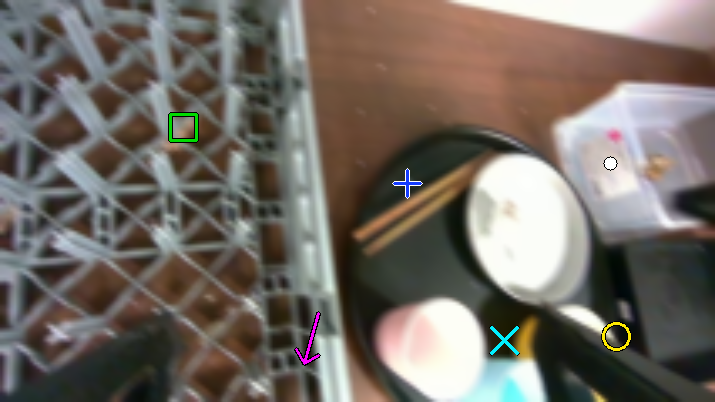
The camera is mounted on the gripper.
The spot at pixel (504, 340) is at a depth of 41.3 cm.
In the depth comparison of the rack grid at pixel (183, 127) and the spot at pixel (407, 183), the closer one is the rack grid at pixel (183, 127).
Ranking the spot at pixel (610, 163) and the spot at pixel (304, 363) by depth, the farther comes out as the spot at pixel (610, 163).
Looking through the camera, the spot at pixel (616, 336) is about 47.0 cm away.
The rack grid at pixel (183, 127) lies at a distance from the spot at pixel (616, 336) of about 57.3 cm.
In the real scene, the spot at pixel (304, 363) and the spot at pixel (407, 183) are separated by 21.7 cm, point to point.
